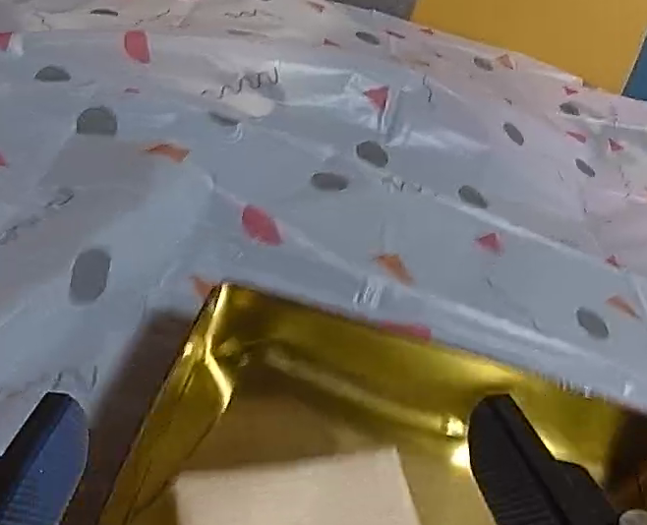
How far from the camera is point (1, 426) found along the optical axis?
233 mm

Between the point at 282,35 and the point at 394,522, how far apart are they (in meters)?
0.518

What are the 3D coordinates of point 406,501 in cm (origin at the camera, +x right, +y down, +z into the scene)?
(3.8, 10.5, 25.0)

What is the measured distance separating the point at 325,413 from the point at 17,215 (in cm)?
20.9

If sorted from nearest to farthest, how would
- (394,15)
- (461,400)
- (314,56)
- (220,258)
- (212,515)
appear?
(212,515), (461,400), (220,258), (314,56), (394,15)

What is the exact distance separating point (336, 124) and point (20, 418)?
37.8 cm

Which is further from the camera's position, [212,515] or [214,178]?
[214,178]

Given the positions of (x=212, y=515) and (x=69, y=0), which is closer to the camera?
(x=212, y=515)

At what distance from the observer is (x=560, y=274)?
0.462 m

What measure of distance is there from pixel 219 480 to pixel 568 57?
0.902 m

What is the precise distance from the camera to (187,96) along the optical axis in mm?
458

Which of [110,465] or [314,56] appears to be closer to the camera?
[110,465]

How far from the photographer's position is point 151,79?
1.512 feet

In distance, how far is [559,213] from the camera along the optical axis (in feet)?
1.839

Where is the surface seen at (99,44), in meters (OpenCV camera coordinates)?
(-0.189, -0.185, 0.466)

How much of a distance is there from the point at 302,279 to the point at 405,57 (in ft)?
1.366

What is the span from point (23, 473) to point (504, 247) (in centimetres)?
42.9

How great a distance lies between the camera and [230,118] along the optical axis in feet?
1.499

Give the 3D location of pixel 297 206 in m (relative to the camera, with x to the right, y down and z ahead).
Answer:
(-0.017, -0.037, 0.405)

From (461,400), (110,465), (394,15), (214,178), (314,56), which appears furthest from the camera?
(394,15)

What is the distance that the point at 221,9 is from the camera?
62.8 centimetres

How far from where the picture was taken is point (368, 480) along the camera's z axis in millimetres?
252

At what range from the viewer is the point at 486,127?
59.4 cm
